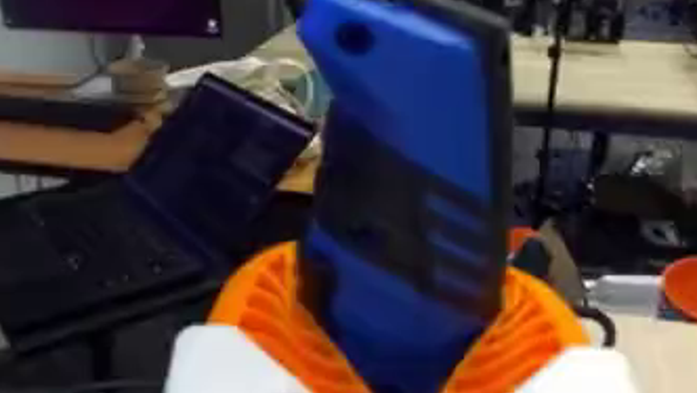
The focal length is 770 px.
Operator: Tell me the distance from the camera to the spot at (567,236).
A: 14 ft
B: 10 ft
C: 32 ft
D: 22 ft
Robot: B: 10 ft
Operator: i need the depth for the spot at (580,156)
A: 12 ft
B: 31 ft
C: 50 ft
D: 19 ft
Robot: A: 12 ft
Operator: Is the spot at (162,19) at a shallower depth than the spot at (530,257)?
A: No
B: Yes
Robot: A: No
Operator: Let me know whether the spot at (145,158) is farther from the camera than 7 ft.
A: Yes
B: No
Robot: B: No
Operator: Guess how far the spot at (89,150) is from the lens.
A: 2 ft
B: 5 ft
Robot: B: 5 ft
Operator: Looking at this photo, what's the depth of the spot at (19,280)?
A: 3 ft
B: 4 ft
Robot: A: 3 ft
